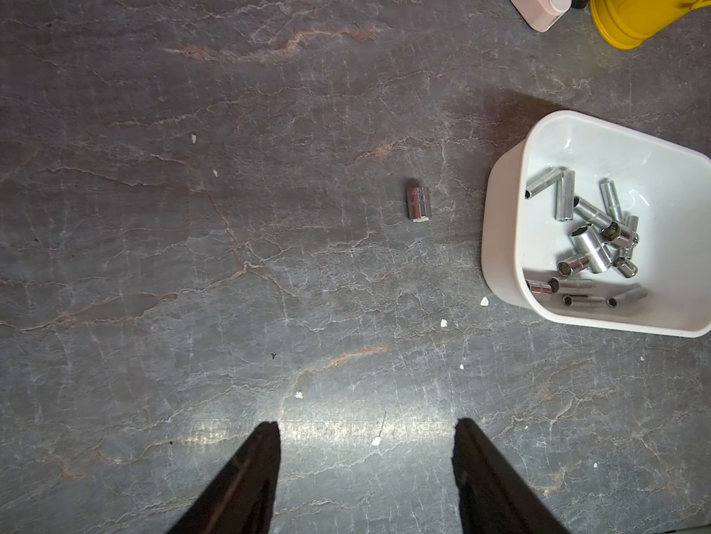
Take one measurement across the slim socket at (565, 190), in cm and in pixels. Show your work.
Actual size ≈ 5.0 cm
Edge pixels: (564, 221), (566, 170)
Apparent size = √((566 - 564)² + (221 - 170)²) = 51 px
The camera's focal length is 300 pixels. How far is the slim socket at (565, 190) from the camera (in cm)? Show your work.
Depth = focal length · actual size / apparent size = 300 · 5.0 / 51 = 29.4 cm
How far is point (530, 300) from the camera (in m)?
0.231
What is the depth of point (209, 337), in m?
0.234
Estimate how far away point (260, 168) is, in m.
0.248
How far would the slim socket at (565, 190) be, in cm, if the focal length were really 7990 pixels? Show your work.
Depth = focal length · actual size / apparent size = 7990 · 5.0 / 51 = 783.3 cm
